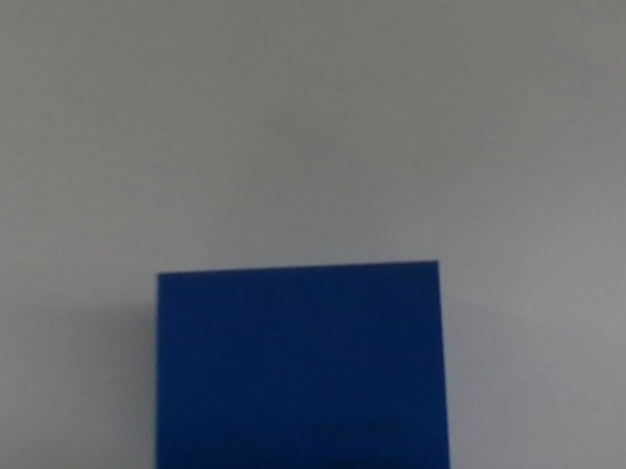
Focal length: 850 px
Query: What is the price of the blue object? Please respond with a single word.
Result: Unknown
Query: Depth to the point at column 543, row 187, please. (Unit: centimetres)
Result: 18.9
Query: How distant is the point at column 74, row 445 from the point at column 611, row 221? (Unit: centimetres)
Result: 12.8
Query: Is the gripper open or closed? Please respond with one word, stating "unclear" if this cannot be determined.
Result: Unclear
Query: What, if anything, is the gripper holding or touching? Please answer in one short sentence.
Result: The gripper's fingers are not visible, so it cannot be determined whether it is holding or touching anything.
